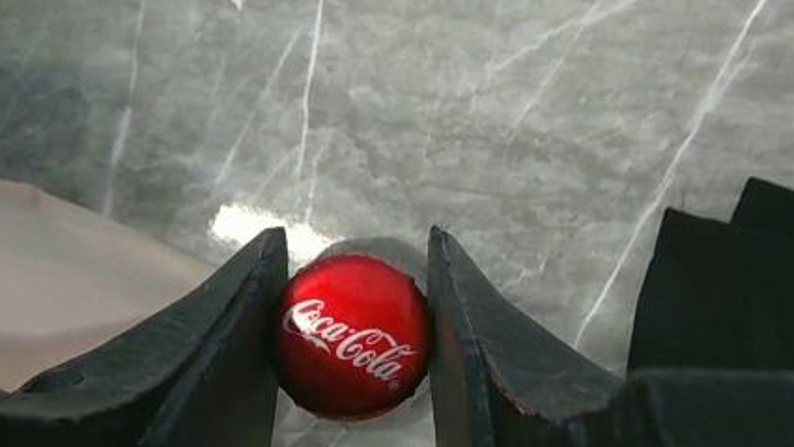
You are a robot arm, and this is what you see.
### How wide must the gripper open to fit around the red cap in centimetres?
Roughly 2.6 centimetres

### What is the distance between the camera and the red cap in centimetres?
Roughly 11.7 centimetres

